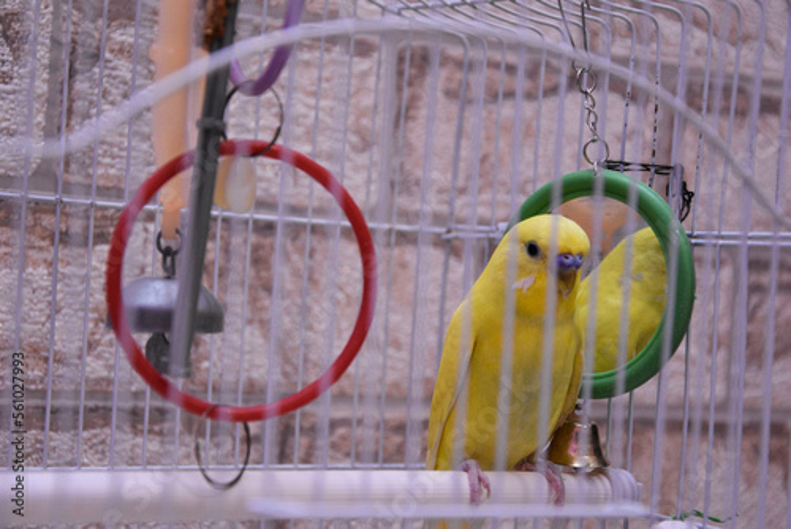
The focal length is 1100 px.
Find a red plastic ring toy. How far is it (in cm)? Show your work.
Pixel: (119, 298)
Opposite edges: (128, 355), (359, 213)
Size in the image = sqrt((359 - 128)^2 + (355 - 213)^2) = 271 px
Physical size: about 8.8 cm
Depth = focal length * physical size / size in the image = 1100 * 8.8 / 271 = 35.7 cm
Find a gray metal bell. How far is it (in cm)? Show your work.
Pixel: (162, 306)
Opposite edges: (124, 300), (223, 315)
Size in the image = sqrt((223 - 124)^2 + (315 - 300)^2) = 100 px
Physical size: about 3.3 cm
Depth = focal length * physical size / size in the image = 1100 * 3.3 / 100 = 36.3 cm
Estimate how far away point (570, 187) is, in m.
0.531
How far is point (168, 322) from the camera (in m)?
0.360
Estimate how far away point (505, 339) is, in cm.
52.9
